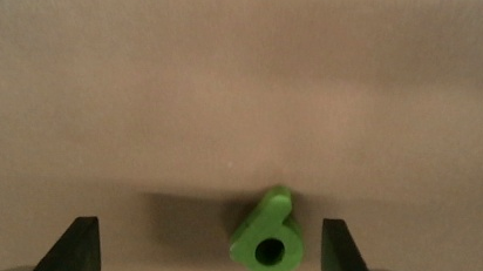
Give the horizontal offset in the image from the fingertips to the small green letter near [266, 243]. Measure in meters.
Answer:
right by 0.021 m
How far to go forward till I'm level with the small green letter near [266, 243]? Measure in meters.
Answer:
about 0.008 m
